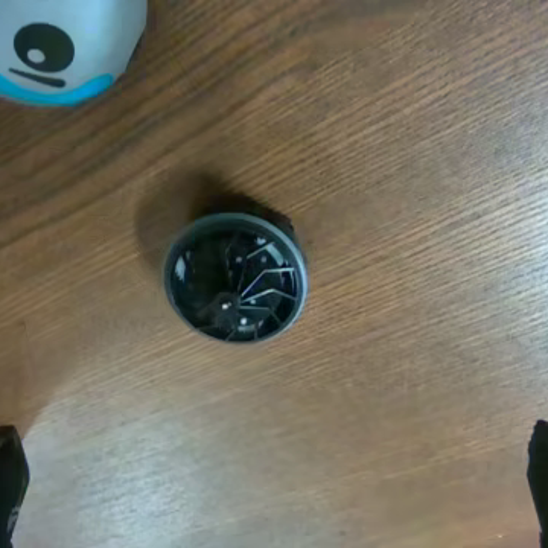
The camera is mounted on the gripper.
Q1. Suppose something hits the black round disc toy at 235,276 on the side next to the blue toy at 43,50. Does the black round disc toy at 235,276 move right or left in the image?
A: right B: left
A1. A: right

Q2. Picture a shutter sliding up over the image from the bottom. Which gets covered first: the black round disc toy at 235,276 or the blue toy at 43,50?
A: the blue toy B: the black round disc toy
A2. B: the black round disc toy

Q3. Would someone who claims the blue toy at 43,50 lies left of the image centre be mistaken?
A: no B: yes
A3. A: no

